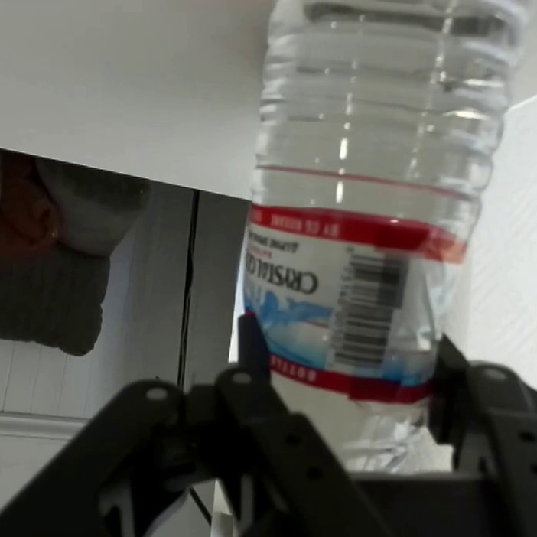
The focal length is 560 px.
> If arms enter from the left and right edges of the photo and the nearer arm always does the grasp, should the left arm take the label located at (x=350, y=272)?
No.
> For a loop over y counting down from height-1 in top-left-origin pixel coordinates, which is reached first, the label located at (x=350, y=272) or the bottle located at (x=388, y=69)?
The label.
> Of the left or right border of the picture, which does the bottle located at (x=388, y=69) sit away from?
Left.
